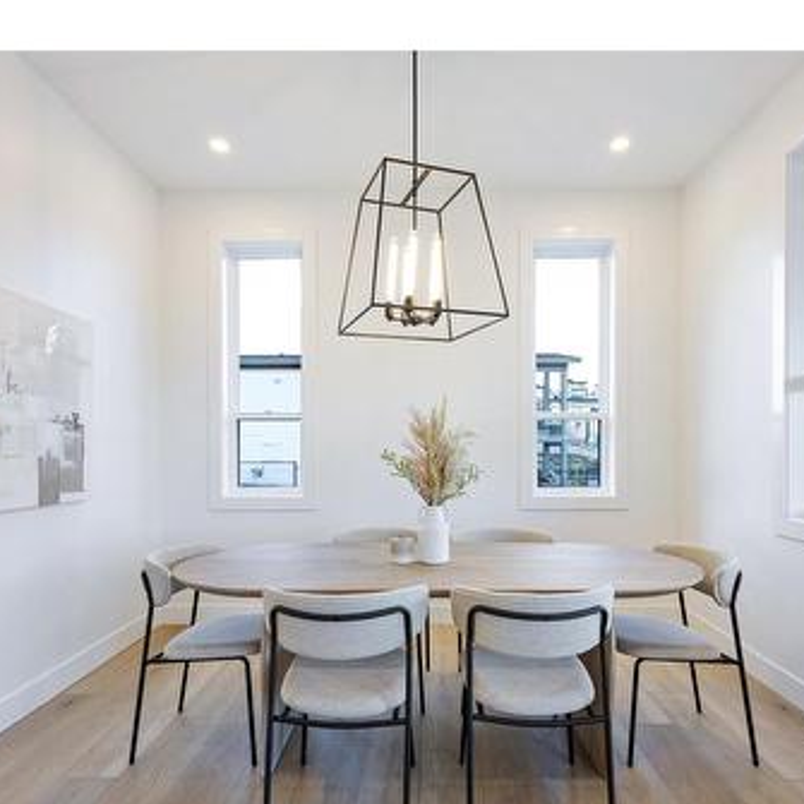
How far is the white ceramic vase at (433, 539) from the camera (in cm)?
235.0
